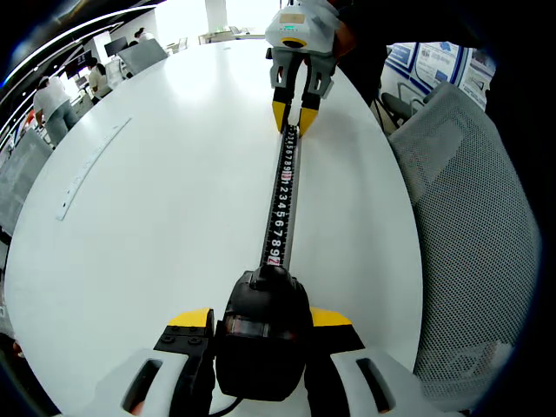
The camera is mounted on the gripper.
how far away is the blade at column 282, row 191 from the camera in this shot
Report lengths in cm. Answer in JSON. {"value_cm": 20.2}
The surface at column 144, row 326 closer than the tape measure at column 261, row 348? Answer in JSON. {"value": false}
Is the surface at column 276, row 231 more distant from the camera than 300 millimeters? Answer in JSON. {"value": false}
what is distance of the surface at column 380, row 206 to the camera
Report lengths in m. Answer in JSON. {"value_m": 0.198}
